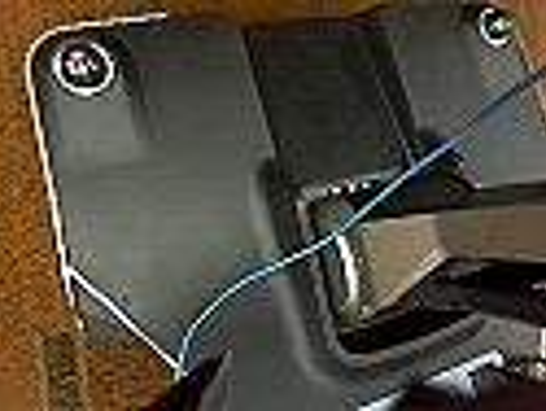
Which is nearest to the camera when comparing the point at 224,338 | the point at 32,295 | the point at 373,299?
the point at 373,299

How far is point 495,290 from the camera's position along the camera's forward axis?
9.70 inches

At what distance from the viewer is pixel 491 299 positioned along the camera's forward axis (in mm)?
246

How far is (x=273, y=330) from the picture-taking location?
15.16 inches

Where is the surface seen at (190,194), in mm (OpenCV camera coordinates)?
(-82, -11, 399)

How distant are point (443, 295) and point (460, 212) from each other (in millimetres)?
70

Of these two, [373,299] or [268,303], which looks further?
[268,303]

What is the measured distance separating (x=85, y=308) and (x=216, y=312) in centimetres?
12.0

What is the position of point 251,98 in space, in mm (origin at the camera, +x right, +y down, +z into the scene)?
(-23, -116, 431)

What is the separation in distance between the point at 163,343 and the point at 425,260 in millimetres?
245

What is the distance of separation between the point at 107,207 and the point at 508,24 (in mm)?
569

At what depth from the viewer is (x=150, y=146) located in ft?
1.32

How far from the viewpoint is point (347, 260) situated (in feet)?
1.10

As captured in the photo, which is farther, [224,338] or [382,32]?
[382,32]

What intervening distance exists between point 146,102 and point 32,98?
0.337ft

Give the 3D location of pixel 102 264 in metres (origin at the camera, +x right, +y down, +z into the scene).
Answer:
(-0.157, 0.055, 0.373)

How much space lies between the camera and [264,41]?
487 mm

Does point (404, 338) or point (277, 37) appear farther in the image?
point (277, 37)

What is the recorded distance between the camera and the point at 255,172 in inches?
16.26

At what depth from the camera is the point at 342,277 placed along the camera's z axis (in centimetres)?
34.4

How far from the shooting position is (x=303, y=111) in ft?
1.58

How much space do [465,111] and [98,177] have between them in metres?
0.45

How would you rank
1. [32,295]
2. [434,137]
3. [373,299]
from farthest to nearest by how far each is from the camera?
[32,295], [434,137], [373,299]
